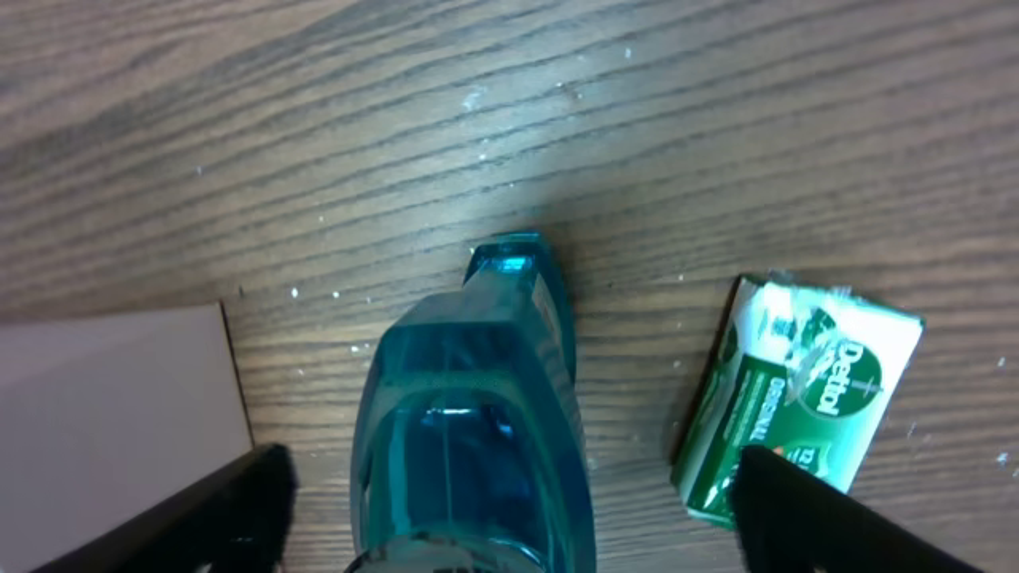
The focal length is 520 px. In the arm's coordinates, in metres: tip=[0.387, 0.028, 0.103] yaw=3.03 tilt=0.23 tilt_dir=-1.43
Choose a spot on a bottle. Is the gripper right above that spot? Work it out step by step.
Bottle: pixel (468, 470)
Spot straight below the gripper: (522, 314)
Offset right in the image ≈ -0.003 m
Offset up in the image ≈ 0.012 m (measured in the arm's xy plane; from this camera angle, the point appears below the landing spot)
Image right, in the arm's axes = (cos(yaw), sin(yaw)) = (cos(3.03), sin(3.03)) = (-0.994, 0.111)
Image up, in the arm's axes = (-sin(yaw), cos(yaw)) = (-0.111, -0.994)
Move = offset right × image right + offset up × image up = -0.003 × (-0.994, 0.111) + 0.012 × (-0.111, -0.994) = (0.002, -0.012) m
New position = tip + move = (0.387, 0.028) + (0.002, -0.012) = (0.389, 0.016) m
Length of the move = √(0.002² + (-0.012)²) = 0.012 m
Lined up (within 0.02 m)? 0.012 < 0.02, so yes
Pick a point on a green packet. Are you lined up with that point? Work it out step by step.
Green packet: pixel (815, 349)
Spot straight below the gripper: (522, 314)
Offset right in the image ≈ 0.098 m
Offset up in the image ≈ -0.001 m
Image right, in the arm's axes = (cos(yaw), sin(yaw)) = (cos(3.03), sin(3.03)) = (-0.994, 0.111)
Image up, in the arm's axes = (-sin(yaw), cos(yaw)) = (-0.111, -0.994)
Move = offset right × image right + offset up × image up = 0.098 × (-0.994, 0.111) + (-0.001) × (-0.111, -0.994) = (-0.097, 0.012) m
New position = tip + move = (0.387, 0.028) + (-0.097, 0.012) = (0.290, 0.040) m
Length of the move = √((-0.097)² + 0.012²) = 0.098 m
Lined up (within 0.02 m)? 0.098 ≥ 0.02, so no
